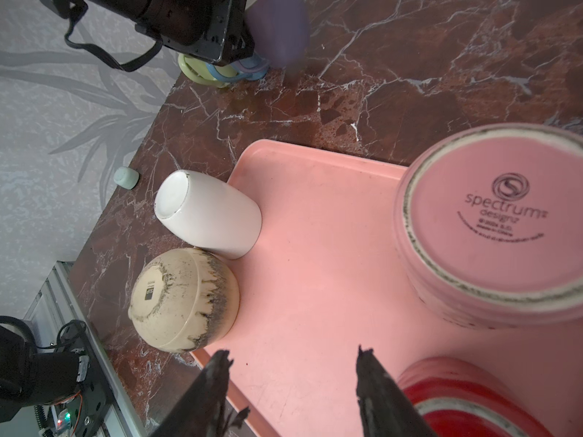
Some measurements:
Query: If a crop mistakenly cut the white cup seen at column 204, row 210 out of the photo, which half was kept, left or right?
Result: right
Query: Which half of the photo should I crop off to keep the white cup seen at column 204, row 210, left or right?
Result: right
